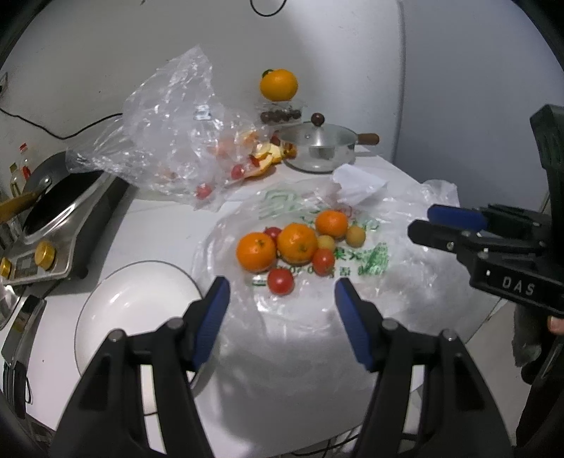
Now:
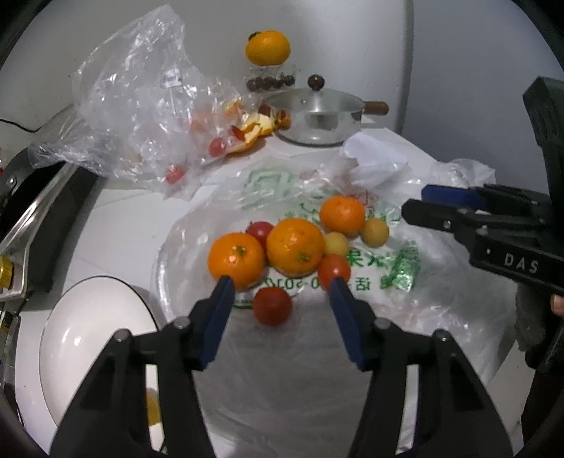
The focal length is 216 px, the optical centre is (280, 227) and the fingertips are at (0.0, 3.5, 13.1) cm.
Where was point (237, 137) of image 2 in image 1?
[253, 164]
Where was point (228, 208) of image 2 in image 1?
[251, 216]
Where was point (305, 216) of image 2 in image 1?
[304, 224]
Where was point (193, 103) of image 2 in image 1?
[219, 135]
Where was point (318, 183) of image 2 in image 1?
[314, 201]
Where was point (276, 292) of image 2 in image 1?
[282, 273]
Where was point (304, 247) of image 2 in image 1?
[303, 242]
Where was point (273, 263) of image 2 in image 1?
[281, 254]
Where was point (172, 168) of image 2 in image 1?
[203, 186]
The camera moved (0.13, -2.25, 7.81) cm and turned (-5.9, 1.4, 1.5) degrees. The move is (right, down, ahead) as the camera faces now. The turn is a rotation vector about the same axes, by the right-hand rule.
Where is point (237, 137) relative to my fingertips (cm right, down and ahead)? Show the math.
Same point in image 1: (253, 164)
Lens distortion: small
Without the rotation = (253, 164) rotated by (5.9, -1.4, -1.5) degrees = (245, 140)
Parallax in x = 245 − 237 = 8 px, too small to triangulate
Depth ≈ 29.8 cm
Right of the camera ≈ -6.4 cm
Down from the camera ≈ -13.4 cm
From the fingertips = (right, down, depth) − fingertips = (-6.4, -13.4, 29.8) − (0.0, 3.5, 13.1) = (-6.4, -16.9, 16.7) cm
If I closed now, would that point be between the fingertips? no
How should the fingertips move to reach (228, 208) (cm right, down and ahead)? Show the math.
Same point in image 1: (251, 216)
Lens distortion: small
Without the rotation = (251, 216) rotated by (5.9, -1.4, -1.5) degrees = (245, 194)
Parallax in x = 245 − 228 = 17 px
Pixels from centre = 245 − 280 = -35 px
Depth = (focal length × move right − pixels from centre × move ahead) ÷ parallax = (216 × 0.13 − (-35) × 7.81) ÷ 17 = (28.08 − (-273.35)) ÷ 17 = 301.43 ÷ 17 = 17.7 cm
Right of the camera = (x − centre x) × depth ÷ focal length = (228 − 280) × 17.7 ÷ 216 = -4.3 cm
Down from the camera = (y − centre y) × depth ÷ focal length = (208 − 227) × 17.7 ÷ 216 = -1.6 cm
From the fingertips = (right, down, depth) − fingertips = (-4.3, -1.6, 17.7) − (0.0, 3.5, 13.1) = (-4.3, -5.1, 4.6) cm
If I closed now, would that point be between the fingertips? no
